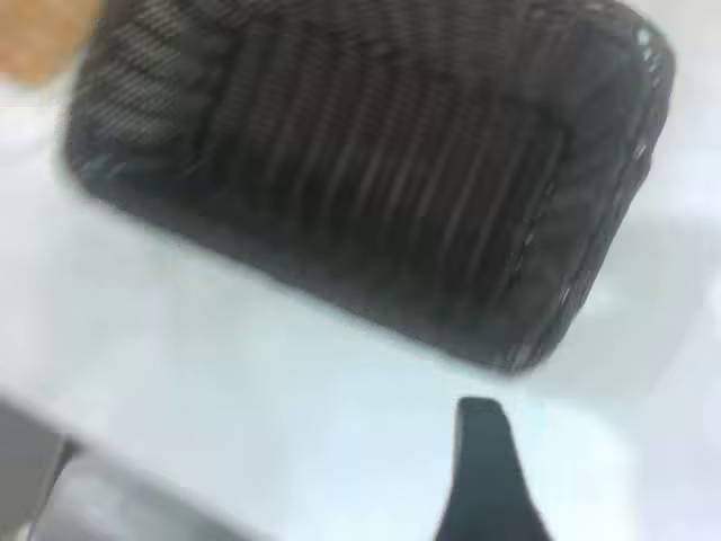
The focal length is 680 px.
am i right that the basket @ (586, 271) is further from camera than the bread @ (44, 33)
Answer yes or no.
no
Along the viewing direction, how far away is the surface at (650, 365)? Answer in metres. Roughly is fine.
0.42
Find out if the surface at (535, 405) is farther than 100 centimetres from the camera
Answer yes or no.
no
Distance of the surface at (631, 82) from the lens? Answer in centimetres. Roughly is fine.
33
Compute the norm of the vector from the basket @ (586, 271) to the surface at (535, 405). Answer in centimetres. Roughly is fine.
14
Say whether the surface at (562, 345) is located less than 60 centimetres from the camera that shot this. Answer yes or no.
yes
